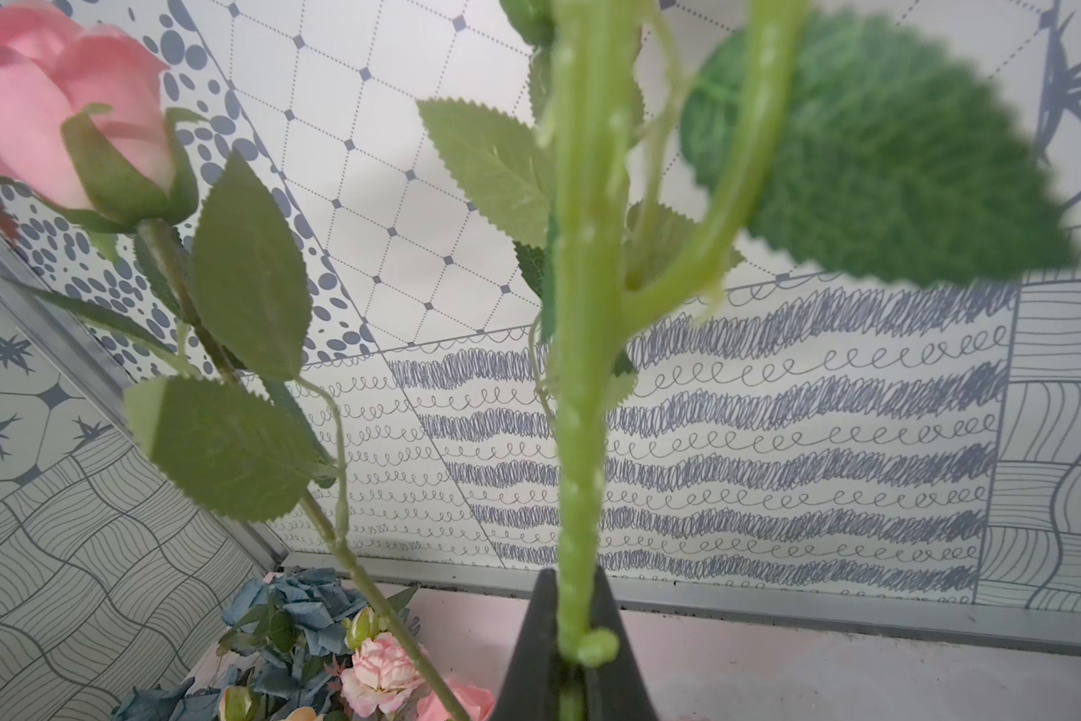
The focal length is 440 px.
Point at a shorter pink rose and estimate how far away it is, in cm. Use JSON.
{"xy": [379, 683], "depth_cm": 33.5}
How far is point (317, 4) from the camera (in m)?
0.247
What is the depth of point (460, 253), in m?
0.302
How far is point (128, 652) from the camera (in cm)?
50.5
